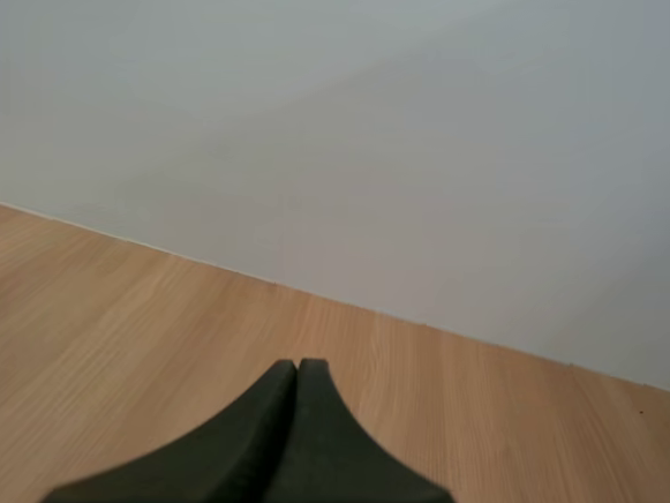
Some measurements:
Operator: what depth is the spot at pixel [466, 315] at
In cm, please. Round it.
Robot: 53
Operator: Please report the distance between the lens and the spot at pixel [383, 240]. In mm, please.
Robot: 508
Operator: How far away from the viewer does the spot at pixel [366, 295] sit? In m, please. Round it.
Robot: 0.55
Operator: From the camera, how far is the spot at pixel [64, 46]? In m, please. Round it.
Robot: 0.48
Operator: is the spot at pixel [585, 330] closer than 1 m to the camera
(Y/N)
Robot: Y
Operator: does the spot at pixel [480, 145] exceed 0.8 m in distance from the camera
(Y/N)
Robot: N
